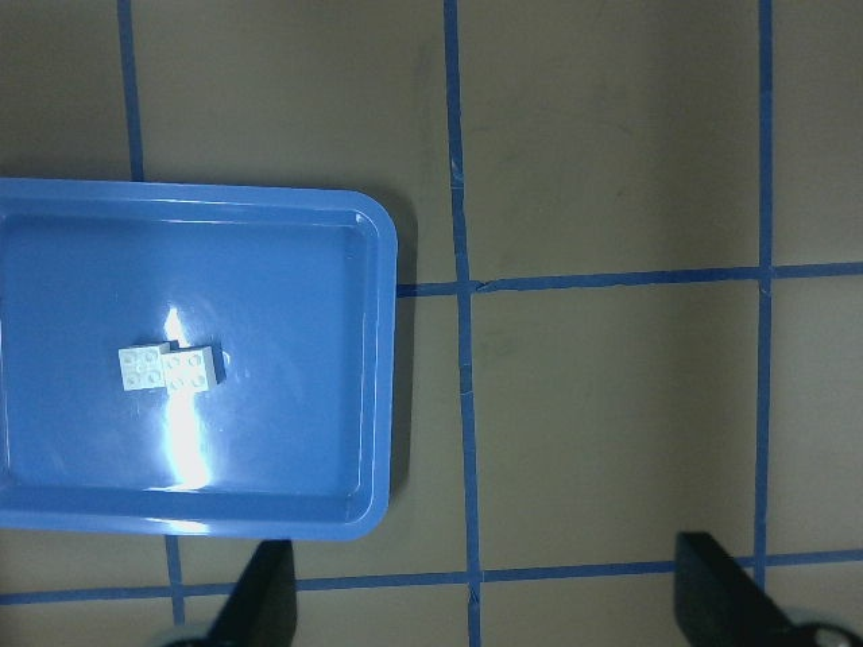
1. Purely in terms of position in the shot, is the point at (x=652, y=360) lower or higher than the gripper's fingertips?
Higher.
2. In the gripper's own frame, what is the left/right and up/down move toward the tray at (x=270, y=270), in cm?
14.1 cm to the left, 6.2 cm up.
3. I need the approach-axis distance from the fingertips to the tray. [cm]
About 33.7 cm.
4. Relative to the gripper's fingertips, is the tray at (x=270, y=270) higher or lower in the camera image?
Higher.
